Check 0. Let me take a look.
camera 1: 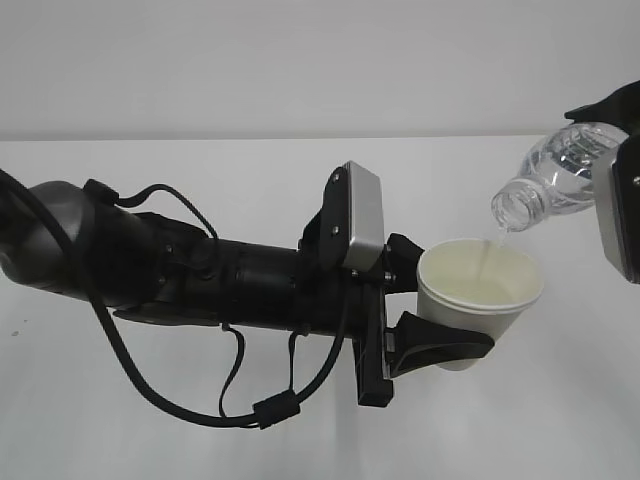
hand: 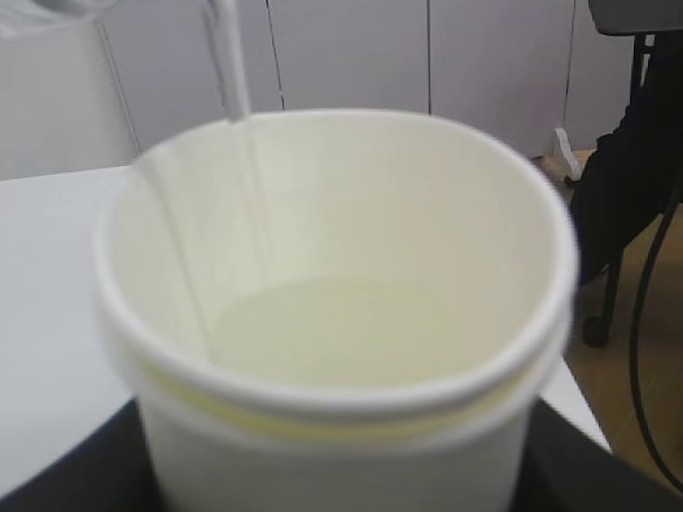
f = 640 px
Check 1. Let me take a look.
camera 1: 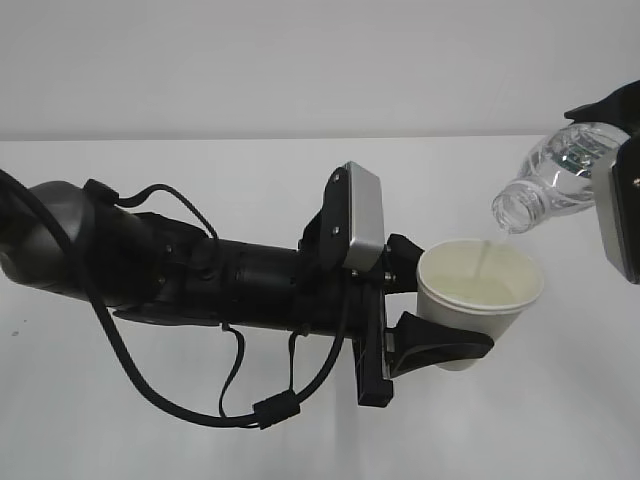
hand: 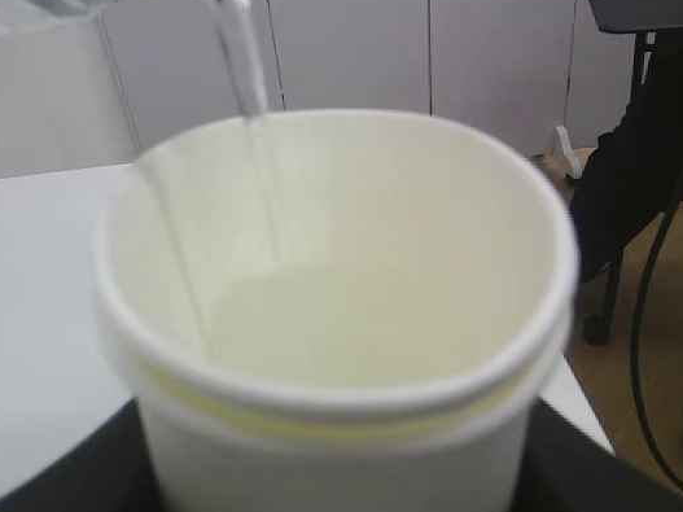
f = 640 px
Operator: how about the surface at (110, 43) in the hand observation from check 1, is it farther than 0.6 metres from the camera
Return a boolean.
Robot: true
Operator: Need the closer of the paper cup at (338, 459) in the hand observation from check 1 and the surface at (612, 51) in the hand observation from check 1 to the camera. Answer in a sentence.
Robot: The paper cup at (338, 459) in the hand observation from check 1 is closer to the camera.
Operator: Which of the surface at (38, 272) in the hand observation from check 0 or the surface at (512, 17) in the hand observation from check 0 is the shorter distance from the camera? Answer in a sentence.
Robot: It looks like the surface at (38, 272) in the hand observation from check 0 is nearer.
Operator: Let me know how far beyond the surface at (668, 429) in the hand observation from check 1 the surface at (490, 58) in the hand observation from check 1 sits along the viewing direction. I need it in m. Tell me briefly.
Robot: Around 0.542 metres, I think.
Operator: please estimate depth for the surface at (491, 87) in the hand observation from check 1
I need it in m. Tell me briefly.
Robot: 1.797 metres, roughly.
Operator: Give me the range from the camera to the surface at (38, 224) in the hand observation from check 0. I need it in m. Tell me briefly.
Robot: Depth: 0.484 metres.
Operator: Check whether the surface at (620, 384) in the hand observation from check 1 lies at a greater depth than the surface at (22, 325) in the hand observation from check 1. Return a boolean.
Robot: true
